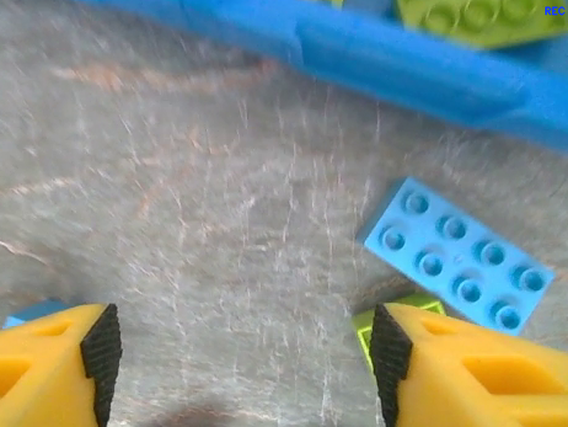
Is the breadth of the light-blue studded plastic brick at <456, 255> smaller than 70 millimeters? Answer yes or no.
yes
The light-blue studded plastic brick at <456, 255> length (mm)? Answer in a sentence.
The length of the light-blue studded plastic brick at <456, 255> is about 65 millimeters.
